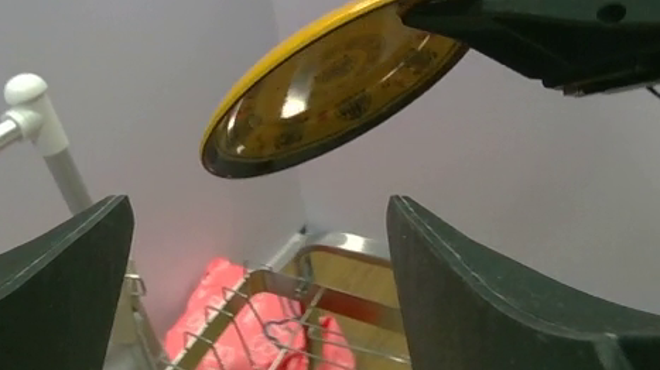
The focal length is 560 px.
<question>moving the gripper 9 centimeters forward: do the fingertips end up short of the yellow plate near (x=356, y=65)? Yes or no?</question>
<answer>yes</answer>
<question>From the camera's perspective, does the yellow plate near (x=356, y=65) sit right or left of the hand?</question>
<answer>right</answer>
